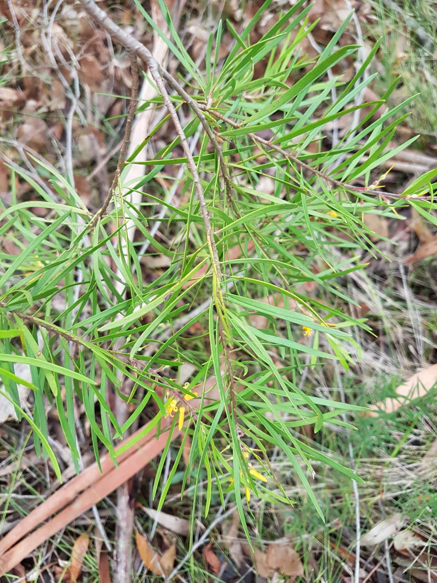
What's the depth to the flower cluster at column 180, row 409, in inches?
The distance from the camera to the flower cluster at column 180, row 409 is 10.3 in.
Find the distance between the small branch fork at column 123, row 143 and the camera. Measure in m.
The small branch fork at column 123, row 143 is at a depth of 0.247 m.
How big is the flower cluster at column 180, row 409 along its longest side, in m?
In the real world, the longest dimension of the flower cluster at column 180, row 409 is about 0.027 m.
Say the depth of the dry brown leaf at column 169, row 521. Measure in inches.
The distance from the camera to the dry brown leaf at column 169, row 521 is 17.1 in.
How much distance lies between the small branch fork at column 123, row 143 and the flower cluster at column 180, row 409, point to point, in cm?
A string stretched from the small branch fork at column 123, row 143 to the flower cluster at column 180, row 409 would measure 15.0 cm.
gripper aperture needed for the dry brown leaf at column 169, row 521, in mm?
For the dry brown leaf at column 169, row 521, the width is 13 mm.
